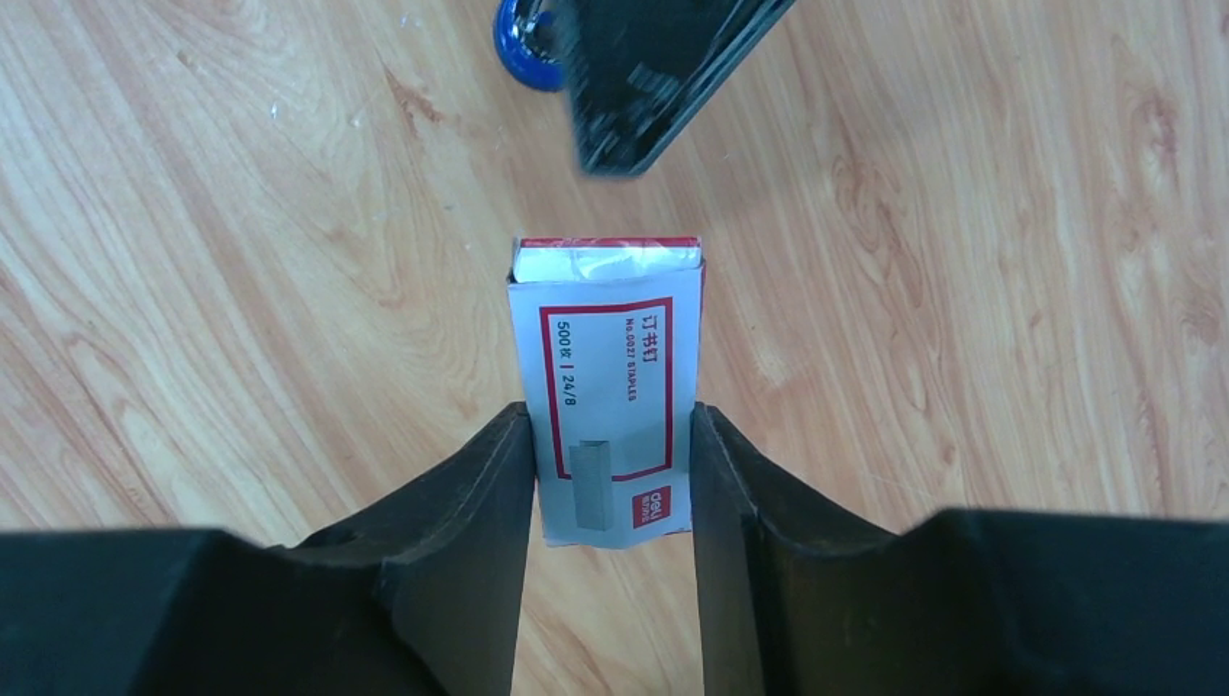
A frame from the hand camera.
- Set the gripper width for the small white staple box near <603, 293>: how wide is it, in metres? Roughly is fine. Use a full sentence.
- The real width of the small white staple box near <603, 293> is roughly 0.04m.
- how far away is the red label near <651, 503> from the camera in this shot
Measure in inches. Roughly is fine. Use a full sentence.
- Relative to the camera, the red label near <651, 503> sits at a depth of 6in.
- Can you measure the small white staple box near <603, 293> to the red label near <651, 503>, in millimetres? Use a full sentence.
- A string stretched from the small white staple box near <603, 293> to the red label near <651, 503> would measure 55mm.
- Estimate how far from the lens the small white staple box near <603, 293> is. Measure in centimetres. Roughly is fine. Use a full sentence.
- The distance between the lens and the small white staple box near <603, 293> is 12cm.
